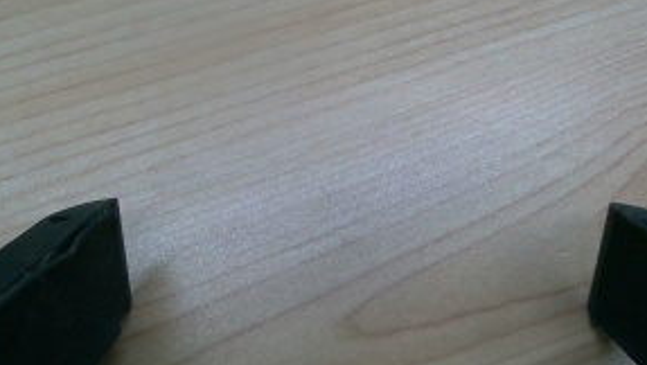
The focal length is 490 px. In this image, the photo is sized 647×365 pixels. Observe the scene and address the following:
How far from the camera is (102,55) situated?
0.126m

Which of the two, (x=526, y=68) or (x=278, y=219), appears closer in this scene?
(x=278, y=219)

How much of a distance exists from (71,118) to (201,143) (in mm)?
33

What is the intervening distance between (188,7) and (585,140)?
0.108 meters

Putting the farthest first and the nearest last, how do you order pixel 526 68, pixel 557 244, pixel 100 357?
1. pixel 526 68
2. pixel 557 244
3. pixel 100 357

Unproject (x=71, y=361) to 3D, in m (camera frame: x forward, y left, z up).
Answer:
(0.069, 0.036, -0.026)

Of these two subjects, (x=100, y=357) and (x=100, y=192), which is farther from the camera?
(x=100, y=192)

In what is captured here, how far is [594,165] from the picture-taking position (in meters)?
0.114

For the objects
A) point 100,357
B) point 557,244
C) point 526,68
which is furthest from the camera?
point 526,68

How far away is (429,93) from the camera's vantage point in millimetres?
122

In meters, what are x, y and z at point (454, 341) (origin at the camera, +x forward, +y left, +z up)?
(0.095, -0.025, -0.031)

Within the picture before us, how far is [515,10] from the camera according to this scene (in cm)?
13.6

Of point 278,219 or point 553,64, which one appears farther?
point 553,64

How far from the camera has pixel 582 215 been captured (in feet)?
0.354

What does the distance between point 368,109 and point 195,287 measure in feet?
0.190

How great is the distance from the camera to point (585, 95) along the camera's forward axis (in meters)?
0.123

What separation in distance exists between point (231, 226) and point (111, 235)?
0.096ft

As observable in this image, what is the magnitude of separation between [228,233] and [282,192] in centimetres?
1.5

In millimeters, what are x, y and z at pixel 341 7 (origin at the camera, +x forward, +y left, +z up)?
(135, -5, 48)

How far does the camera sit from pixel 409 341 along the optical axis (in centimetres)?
9.5

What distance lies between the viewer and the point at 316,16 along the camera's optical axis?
134mm

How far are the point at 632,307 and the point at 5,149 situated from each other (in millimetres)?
131

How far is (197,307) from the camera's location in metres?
0.097
